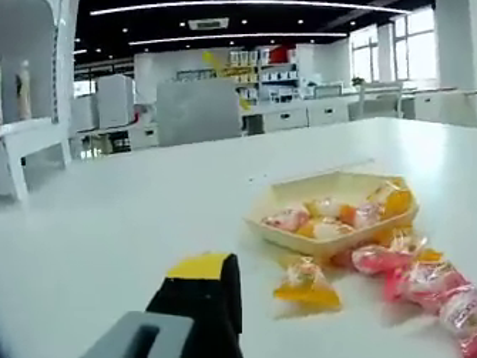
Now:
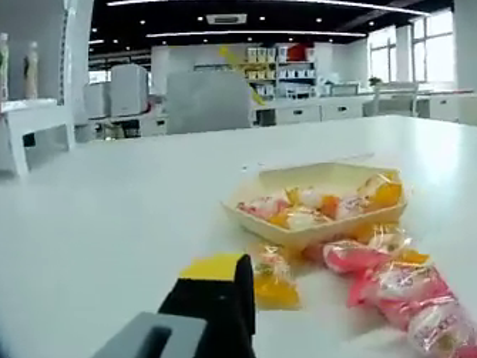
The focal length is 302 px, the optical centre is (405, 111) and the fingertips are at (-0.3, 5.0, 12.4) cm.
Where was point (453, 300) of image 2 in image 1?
[473, 287]
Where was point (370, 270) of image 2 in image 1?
[399, 269]
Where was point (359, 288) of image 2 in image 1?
[393, 286]
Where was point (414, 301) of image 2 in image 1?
[443, 291]
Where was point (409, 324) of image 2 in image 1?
[440, 310]
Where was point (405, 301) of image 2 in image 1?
[435, 292]
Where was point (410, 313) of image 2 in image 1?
[441, 300]
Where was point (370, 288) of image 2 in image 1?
[404, 285]
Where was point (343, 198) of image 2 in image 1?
[359, 207]
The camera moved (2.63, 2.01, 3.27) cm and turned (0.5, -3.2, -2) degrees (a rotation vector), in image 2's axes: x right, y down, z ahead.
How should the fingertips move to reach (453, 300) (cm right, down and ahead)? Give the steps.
Match in image 1: (473, 287)
Lens distortion: too large to triangulate
Depth ~ 14.4 cm
Right of the camera ~ 2.7 cm
Down from the camera ~ 10.6 cm
Offset = (right, down, depth) - fingertips = (2.7, 10.6, 14.4) - (-0.3, 5.0, 12.4) = (3.0, 5.6, 2.0) cm
Between the fingers? no
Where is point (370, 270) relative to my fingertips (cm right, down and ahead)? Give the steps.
Match in image 1: (399, 269)
Lens distortion: significant, but it mostly cancels in the depth
Corrected for the turn = (399, 269) rotated by (-0.5, 3.2, 2) degrees = (410, 272)
Disparity in x = 410 - 370 = 40 px
Pixels from centre = 410 - 405 = 5 px
Depth = (focal length * move right - pixels from centre * move ahead) / disparity = (302 * 2.63 - 5 * 3.27) / 40 = (794.26 - 16.35) / 40 = 777.91 / 40 = 19.4 cm
Right of the camera ~ -2.5 cm
Down from the camera ~ 11.4 cm
Offset = (right, down, depth) - fingertips = (-2.5, 11.4, 19.4) - (-0.3, 5.0, 12.4) = (-2.2, 6.4, 7.0) cm
Between the fingers? no
